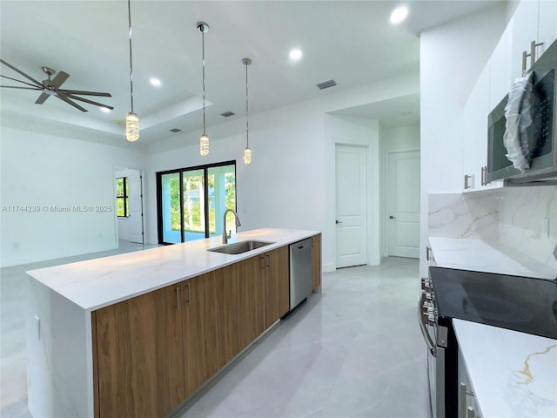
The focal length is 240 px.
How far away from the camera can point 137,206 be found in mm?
7555

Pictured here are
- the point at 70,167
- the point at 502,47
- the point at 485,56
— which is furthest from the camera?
the point at 70,167

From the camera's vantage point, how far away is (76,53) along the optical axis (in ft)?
10.5

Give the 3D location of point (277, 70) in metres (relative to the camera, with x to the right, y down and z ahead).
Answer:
(-0.02, -1.92, 3.38)

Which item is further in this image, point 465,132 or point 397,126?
point 397,126

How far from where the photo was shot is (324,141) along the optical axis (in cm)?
420

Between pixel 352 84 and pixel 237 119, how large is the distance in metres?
2.53

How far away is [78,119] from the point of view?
548 centimetres

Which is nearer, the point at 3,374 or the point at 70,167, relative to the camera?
the point at 3,374

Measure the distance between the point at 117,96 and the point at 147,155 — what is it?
121 inches

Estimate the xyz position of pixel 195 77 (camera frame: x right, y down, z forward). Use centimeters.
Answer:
(-120, -190, 352)

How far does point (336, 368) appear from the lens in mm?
1879

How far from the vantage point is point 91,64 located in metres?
3.44

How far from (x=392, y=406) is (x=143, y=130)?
655 centimetres

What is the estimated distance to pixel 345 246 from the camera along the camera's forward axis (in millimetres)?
4543

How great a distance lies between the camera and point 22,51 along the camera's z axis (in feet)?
10.4

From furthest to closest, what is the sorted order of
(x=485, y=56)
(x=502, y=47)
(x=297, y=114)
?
(x=297, y=114) > (x=485, y=56) > (x=502, y=47)

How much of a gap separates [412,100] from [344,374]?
3.73 meters

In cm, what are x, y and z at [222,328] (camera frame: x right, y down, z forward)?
(-39, 84, 171)

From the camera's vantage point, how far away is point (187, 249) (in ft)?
7.16

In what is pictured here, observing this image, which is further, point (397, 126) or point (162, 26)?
point (397, 126)

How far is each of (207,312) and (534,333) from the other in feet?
5.06

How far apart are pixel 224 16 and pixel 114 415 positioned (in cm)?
309
